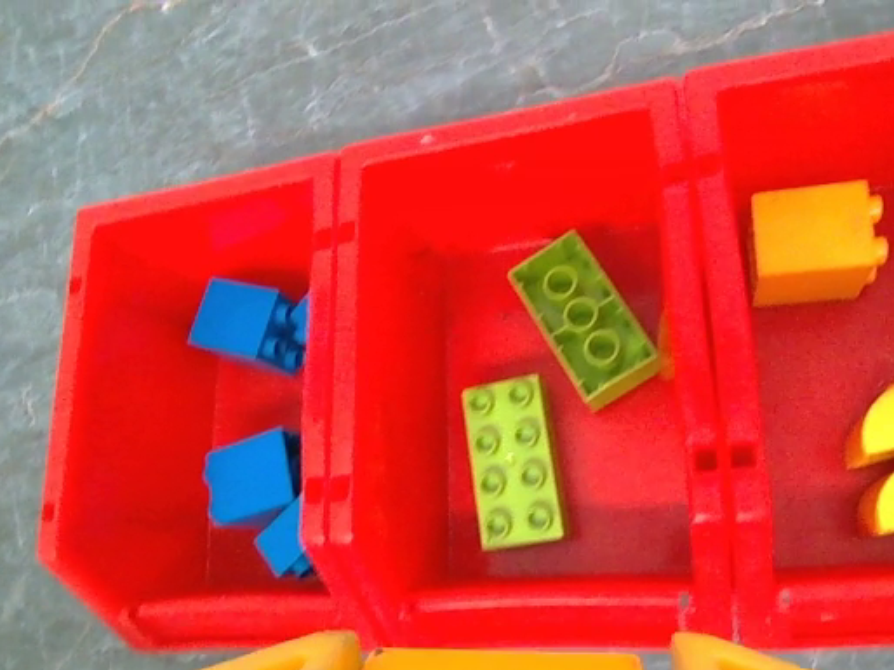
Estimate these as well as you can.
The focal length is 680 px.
The green brick at [587, 322] measures 0.032 meters across.
The actual length of the green brick at [587, 322] is close to 0.065 meters.
The green brick at [587, 322] is at a depth of 0.269 meters.
